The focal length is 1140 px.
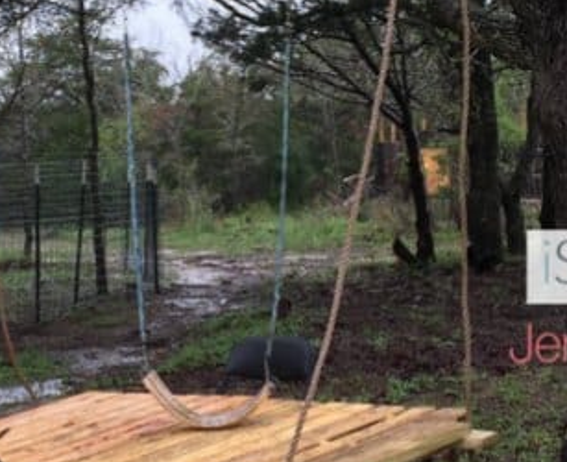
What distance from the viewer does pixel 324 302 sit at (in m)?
10.9

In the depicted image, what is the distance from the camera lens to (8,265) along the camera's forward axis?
13.2 m

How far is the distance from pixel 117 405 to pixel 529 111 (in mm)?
8688

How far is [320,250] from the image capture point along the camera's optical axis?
17342 mm

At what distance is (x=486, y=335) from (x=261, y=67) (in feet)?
17.3

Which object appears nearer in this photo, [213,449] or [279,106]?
[213,449]

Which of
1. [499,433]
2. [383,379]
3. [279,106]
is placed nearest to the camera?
[499,433]

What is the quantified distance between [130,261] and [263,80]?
2643 mm

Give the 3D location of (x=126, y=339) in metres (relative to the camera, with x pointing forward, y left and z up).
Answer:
(10.13, 1.40, -0.96)

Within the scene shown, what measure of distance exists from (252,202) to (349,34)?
1064 centimetres

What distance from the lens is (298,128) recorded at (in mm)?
20983

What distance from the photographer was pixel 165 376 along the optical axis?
7968 mm

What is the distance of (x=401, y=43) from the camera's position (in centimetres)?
1169

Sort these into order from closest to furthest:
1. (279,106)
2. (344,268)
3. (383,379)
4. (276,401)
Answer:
(344,268)
(276,401)
(383,379)
(279,106)

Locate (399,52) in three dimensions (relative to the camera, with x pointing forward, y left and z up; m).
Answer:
(11.44, -1.12, 1.72)

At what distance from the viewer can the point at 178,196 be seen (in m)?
20.7

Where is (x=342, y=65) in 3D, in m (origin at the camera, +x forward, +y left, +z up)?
(13.21, -0.66, 1.85)

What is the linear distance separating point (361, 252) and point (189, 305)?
4637 millimetres

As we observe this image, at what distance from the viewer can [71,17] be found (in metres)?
13.3

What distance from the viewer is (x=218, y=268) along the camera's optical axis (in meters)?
16.0

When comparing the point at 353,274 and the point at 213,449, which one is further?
the point at 353,274

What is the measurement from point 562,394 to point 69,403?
2994 millimetres

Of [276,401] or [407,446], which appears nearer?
[407,446]
